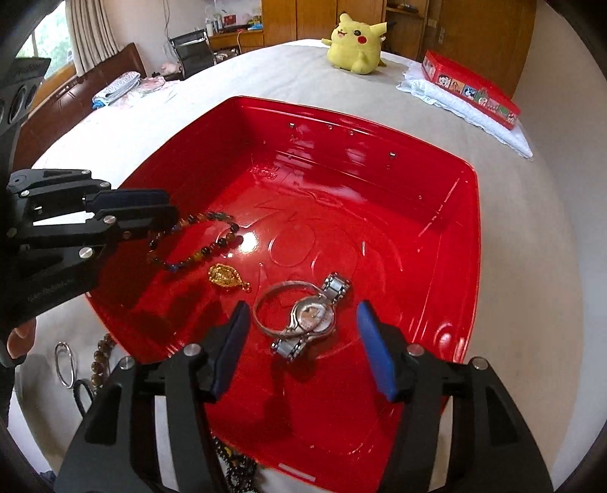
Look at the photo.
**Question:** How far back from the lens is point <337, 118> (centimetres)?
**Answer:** 18.2

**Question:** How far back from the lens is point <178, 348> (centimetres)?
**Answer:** 14.2

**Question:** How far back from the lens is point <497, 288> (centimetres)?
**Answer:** 16.3

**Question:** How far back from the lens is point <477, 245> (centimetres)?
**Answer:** 10.9

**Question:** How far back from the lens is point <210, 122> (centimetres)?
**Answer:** 19.4

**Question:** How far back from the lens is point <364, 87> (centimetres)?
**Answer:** 37.1

